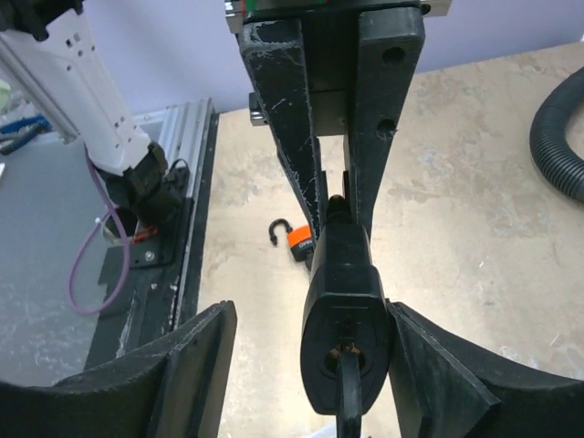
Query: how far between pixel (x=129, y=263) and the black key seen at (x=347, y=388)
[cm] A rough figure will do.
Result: 54
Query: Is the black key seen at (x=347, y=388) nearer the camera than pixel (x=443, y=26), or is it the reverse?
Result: black key seen at (x=347, y=388)
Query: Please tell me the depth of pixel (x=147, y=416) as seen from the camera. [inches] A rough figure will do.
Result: 3
